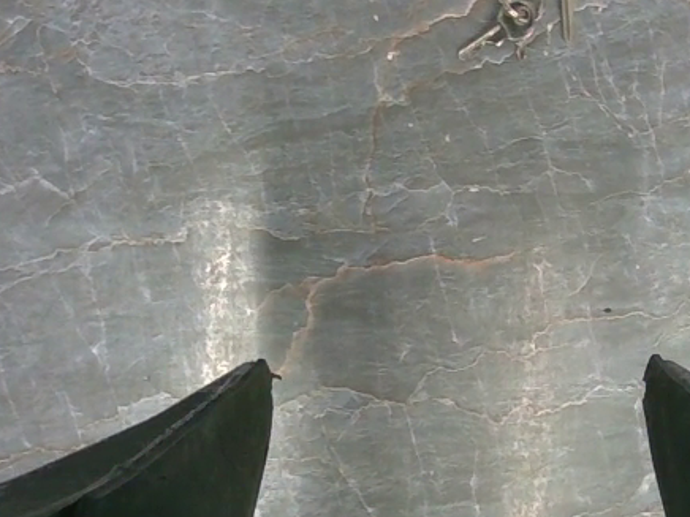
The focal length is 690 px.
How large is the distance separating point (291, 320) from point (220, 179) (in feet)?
0.190

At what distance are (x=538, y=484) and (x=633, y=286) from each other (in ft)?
0.304

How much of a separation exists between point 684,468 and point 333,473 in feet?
0.594

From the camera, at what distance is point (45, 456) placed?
27.0 centimetres

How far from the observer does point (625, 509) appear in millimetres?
278

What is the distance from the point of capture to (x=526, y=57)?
262 millimetres

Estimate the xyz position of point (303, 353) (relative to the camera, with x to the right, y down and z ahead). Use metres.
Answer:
(-0.015, 0.037, 0.269)

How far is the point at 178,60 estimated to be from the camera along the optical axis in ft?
0.852

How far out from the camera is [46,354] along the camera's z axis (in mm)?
267

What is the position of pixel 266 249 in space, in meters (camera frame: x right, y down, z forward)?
(-0.028, -0.003, 0.266)

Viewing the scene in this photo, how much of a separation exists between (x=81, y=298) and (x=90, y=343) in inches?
0.67

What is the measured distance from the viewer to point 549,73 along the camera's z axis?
0.862 ft

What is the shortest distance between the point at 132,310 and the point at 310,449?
8.4cm

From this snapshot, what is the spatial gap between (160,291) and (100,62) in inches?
3.24

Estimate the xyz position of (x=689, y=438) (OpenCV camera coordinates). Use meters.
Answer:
(0.059, 0.031, 0.109)

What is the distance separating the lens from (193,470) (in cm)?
10.8

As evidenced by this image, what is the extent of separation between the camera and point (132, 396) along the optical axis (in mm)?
269

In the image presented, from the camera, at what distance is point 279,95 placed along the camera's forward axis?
26.1 centimetres
